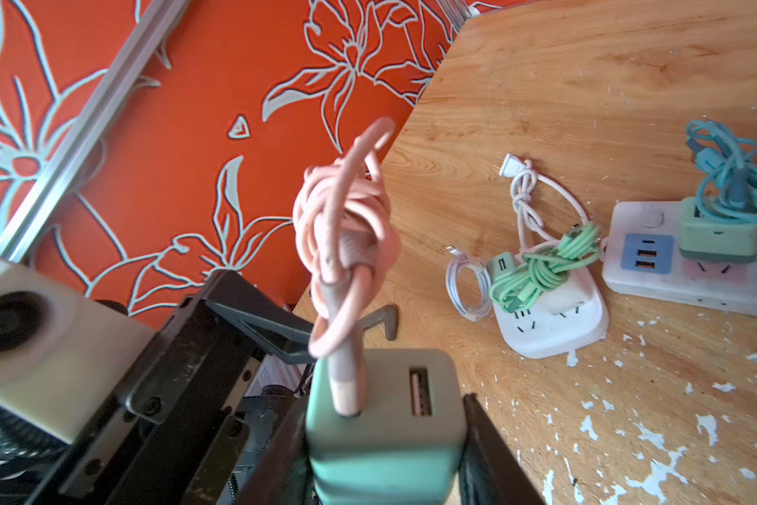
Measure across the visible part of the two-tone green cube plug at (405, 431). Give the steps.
True span: about 3.8 cm
Edge pixels: (306, 431), (466, 431)
Span in the image = 466 - 306 = 160 px
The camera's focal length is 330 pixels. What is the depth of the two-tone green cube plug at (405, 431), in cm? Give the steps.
Distance from the camera = focal length * true span / span in the image = 330 * 3.8 / 160 = 7.8 cm
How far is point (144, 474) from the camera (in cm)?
14.3
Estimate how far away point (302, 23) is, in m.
0.60
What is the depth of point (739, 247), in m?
0.23
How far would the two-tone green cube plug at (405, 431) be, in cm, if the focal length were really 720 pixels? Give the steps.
Distance from the camera = focal length * true span / span in the image = 720 * 3.8 / 160 = 17.1 cm
